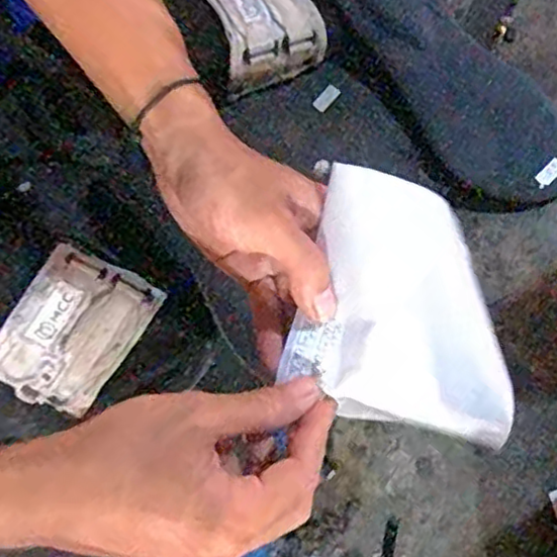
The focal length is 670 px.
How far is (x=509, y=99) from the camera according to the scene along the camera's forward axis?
0.517 metres

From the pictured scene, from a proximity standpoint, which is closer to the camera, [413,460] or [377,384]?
[377,384]

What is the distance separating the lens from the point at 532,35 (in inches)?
21.21

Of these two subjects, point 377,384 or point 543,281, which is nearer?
point 377,384

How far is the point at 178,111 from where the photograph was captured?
352 mm

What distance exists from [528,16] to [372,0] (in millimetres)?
135

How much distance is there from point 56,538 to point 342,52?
1.342 ft

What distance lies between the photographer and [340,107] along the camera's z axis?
1.816 feet

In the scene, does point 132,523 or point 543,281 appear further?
point 543,281

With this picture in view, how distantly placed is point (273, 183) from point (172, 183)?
5.2cm

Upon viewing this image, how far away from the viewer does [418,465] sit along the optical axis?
510 mm

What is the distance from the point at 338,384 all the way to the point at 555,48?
37.4 cm

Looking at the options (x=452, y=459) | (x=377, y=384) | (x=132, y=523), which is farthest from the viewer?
(x=452, y=459)

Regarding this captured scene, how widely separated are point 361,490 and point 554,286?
0.714ft

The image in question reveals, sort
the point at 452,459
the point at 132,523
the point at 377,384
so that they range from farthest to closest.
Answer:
the point at 452,459 → the point at 377,384 → the point at 132,523

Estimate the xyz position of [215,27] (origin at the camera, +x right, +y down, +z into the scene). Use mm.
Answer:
(-42, -183, 502)

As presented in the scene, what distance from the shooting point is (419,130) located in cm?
54.4

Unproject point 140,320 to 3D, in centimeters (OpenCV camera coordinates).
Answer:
(-9.2, 2.9, 50.7)

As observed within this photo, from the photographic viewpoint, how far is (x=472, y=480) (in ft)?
1.635

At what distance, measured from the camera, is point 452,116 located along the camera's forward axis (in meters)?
0.534

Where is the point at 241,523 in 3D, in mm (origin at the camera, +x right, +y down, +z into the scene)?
(-13, 103, 296)

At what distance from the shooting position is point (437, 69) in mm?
533

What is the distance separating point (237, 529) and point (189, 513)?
21 millimetres
